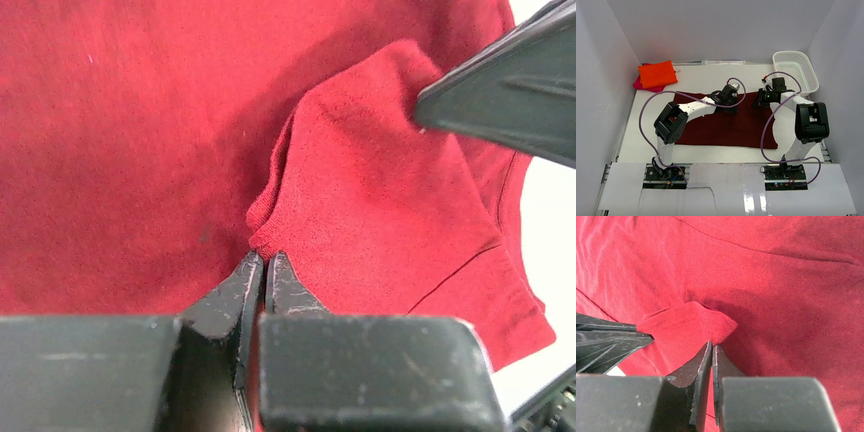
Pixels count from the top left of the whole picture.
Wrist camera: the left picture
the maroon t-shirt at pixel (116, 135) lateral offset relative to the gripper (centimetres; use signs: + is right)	-6.8
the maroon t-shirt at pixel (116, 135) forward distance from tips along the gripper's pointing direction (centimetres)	4.5
